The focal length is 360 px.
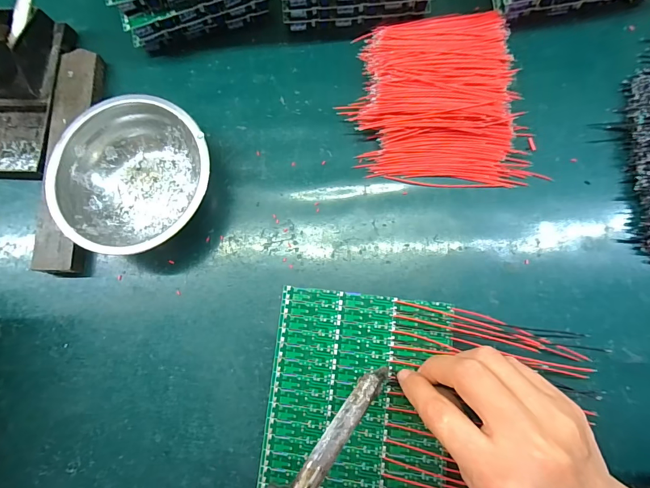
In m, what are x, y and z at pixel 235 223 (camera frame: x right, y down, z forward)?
(-0.077, -0.017, 0.302)

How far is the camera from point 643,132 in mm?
287

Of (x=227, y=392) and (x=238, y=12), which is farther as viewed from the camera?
(x=238, y=12)

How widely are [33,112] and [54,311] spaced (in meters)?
0.187

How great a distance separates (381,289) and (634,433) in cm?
19.5

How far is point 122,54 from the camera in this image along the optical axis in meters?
0.342

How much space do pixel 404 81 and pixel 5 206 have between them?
0.364m

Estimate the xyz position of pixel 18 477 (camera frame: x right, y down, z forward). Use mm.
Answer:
(-242, 184, 256)

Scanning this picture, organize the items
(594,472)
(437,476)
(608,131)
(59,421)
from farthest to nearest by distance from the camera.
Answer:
(608,131) → (59,421) → (437,476) → (594,472)

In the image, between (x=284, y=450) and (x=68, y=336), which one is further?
(x=68, y=336)

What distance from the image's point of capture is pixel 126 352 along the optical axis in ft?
0.911

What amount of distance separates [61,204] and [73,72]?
13.3 cm

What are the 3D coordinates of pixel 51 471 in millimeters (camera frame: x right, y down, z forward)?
(-214, 179, 257)

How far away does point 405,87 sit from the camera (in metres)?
0.296

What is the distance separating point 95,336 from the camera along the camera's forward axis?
28.1cm

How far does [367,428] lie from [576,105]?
0.302 metres

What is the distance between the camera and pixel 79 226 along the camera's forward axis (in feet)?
0.894

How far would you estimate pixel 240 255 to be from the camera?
0.967 feet

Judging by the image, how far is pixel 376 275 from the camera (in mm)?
286

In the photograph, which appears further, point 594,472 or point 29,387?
point 29,387

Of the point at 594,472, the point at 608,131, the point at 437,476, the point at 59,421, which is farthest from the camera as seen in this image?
the point at 608,131

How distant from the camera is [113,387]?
27.0cm

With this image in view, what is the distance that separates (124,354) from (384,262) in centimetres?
22.4
